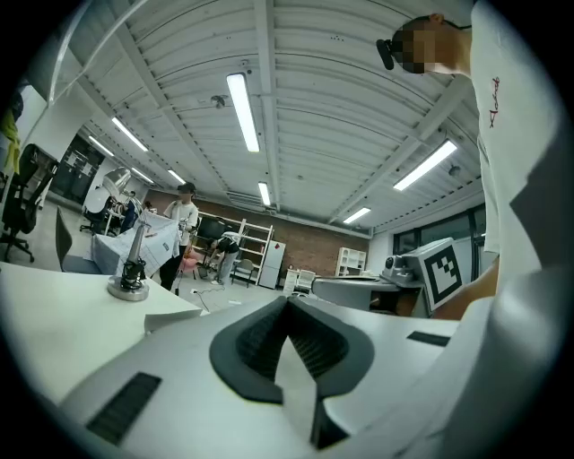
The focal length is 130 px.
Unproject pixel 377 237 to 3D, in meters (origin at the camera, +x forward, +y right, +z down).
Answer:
(4.489, 3.393, 0.335)

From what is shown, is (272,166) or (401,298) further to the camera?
(272,166)

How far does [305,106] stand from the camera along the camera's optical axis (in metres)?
1.39

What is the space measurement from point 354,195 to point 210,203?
4980mm

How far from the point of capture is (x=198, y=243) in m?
4.31

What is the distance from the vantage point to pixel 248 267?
355.5 cm

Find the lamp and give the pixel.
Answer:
[127, 285]

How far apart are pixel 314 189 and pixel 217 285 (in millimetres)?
3336

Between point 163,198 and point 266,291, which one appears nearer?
point 266,291

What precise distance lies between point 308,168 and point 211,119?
6.688ft

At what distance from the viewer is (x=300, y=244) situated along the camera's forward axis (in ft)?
15.37

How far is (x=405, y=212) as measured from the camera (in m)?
3.02

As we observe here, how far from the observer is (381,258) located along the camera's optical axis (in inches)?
159.50

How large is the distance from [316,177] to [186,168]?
13.074 ft

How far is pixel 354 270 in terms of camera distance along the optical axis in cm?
453.8

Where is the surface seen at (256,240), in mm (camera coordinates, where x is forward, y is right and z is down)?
(4375, -957, 414)

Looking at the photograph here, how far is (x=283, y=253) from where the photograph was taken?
4582 mm

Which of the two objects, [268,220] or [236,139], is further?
[268,220]
